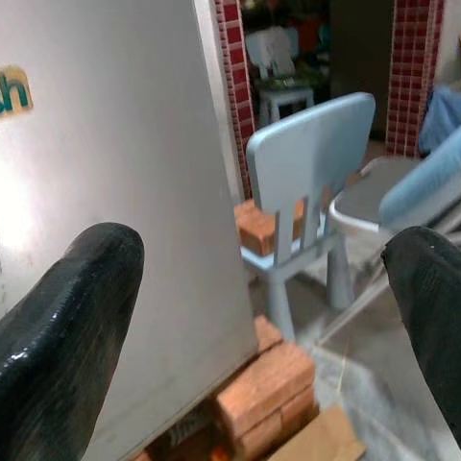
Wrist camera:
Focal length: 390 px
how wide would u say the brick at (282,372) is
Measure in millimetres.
Somewhere near 102 millimetres.
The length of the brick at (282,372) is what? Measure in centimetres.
Estimated 21.7 centimetres.
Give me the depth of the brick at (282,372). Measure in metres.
0.820 metres from the camera.
